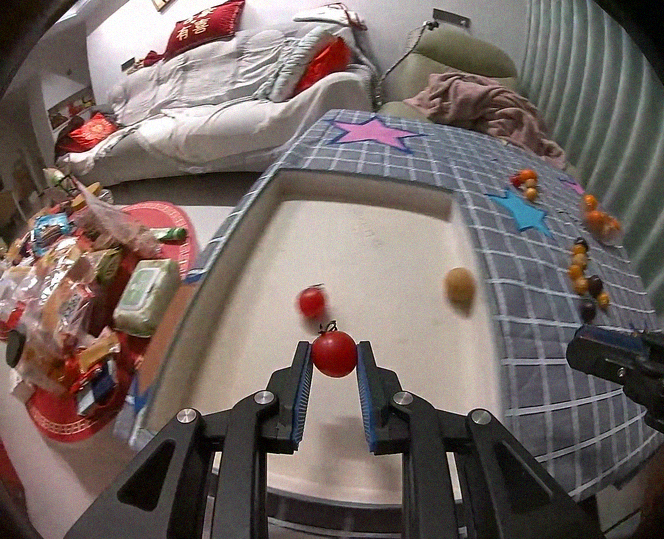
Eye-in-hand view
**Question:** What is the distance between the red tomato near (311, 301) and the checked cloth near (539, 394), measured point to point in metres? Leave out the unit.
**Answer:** 0.201

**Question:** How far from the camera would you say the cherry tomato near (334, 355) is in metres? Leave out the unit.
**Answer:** 0.109

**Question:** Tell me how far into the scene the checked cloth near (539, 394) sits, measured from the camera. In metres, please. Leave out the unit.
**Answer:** 0.143

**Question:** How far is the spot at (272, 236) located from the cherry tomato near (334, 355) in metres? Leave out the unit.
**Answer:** 0.166

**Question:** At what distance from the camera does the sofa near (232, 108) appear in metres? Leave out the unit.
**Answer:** 0.939

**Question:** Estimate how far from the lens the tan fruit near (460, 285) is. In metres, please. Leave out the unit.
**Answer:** 0.186

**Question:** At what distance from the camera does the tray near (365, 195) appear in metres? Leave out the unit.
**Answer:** 0.278

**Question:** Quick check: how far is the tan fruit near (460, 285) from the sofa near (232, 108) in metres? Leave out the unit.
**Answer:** 1.272

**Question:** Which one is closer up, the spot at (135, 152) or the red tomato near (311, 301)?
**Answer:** red tomato near (311, 301)

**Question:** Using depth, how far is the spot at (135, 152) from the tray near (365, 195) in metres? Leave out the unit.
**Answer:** 1.607

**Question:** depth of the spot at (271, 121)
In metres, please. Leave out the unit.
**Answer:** 0.884

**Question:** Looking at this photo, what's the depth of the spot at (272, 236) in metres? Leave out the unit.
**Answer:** 0.242

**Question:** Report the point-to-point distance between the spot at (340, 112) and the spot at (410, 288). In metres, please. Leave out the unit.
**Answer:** 0.551

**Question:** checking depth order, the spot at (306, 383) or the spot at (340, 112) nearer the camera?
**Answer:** spot at (306, 383)

